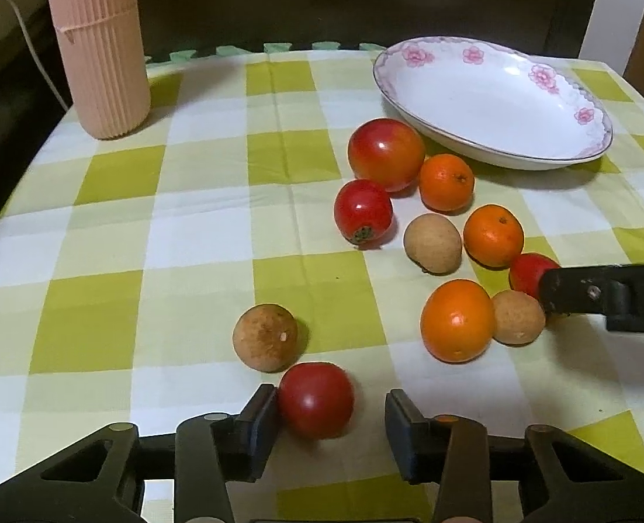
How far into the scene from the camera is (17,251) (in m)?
0.213

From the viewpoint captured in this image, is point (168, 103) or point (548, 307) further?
point (168, 103)

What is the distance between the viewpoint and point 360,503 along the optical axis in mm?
141

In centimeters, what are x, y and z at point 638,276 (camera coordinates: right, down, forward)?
(9.9, 0.3, 11.1)

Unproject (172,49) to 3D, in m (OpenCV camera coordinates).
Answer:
(-0.149, -0.214, 0.383)

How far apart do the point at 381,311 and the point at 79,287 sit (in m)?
0.153

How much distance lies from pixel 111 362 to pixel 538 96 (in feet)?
1.203

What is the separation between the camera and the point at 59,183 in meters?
0.255

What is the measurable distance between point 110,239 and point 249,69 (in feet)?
0.691

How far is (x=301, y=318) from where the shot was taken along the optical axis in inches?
7.69

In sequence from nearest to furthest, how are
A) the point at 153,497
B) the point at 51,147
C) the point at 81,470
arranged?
1. the point at 81,470
2. the point at 153,497
3. the point at 51,147

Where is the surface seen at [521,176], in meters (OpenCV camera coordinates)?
(0.133, -0.059, 0.268)

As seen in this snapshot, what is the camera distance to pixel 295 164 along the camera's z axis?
0.881ft

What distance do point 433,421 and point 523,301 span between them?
97mm

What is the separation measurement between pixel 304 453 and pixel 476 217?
0.465 feet

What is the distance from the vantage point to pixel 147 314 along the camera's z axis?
0.631 feet

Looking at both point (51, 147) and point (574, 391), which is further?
point (51, 147)

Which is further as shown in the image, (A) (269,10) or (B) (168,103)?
(A) (269,10)

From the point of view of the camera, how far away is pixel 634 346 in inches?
7.29

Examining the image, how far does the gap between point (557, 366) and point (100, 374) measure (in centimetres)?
20.9

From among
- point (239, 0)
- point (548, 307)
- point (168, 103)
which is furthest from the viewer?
point (239, 0)

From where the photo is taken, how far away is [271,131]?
293 mm

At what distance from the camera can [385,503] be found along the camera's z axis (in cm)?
14.1
